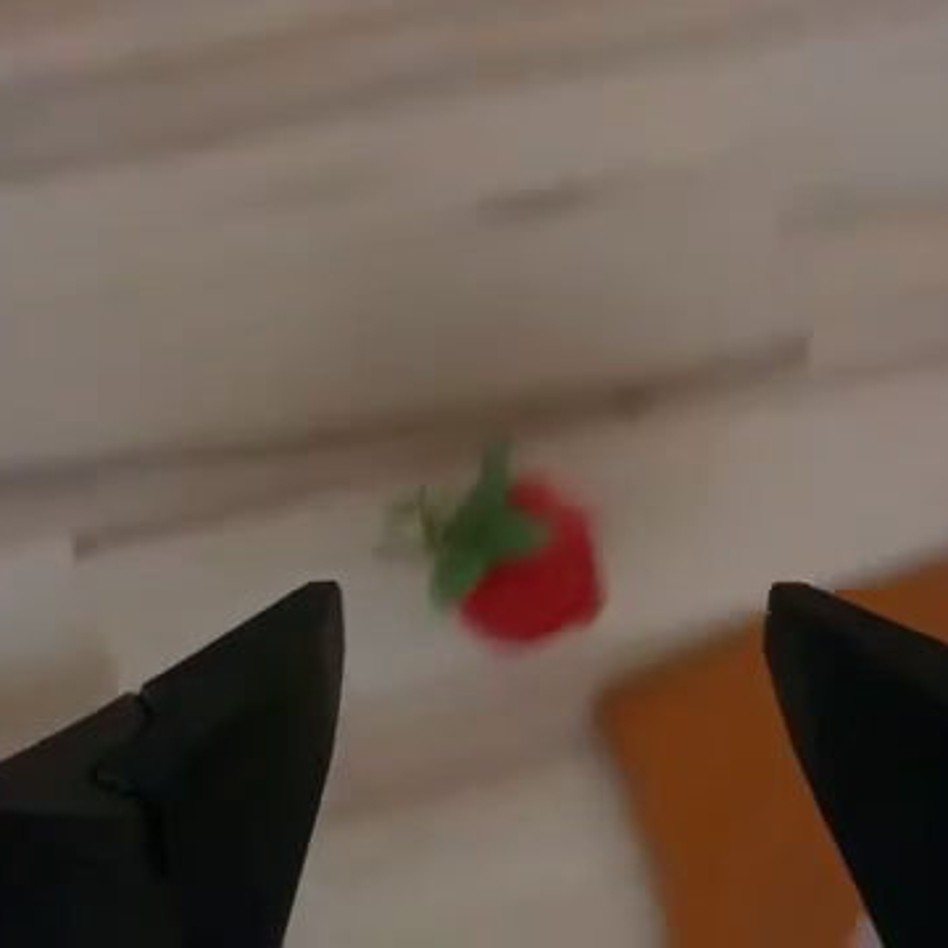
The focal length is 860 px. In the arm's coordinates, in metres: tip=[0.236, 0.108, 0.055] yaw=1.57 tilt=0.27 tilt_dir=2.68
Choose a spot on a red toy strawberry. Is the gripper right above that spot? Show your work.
Red toy strawberry: pixel (509, 543)
Going straight down, the gripper lands at: (509, 562)
Gap right in the picture ≈ 0.000 m
Gap up in the picture ≈ 0.004 m
Picture right, in the arm's axes = (cos(yaw), sin(yaw)) = (cos(1.57), sin(1.57)) = (0.001, 1.000)
Picture up, in the arm's axes = (-sin(yaw), cos(yaw)) = (-1.000, 0.001)
Move = gap right · picture right + gap up · picture up = 0.000 · (0.001, 1.000) + 0.004 · (-1.000, 0.001) = (-0.004, 0.000) m
Goal = tip + move = (0.236, 0.108) + (-0.004, 0.000) = (0.232, 0.108) m
Length of the move = √((-0.004)² + 0.000²) = 0.004 m
Lined up (within 0.02 m)? 0.004 < 0.02, so yes
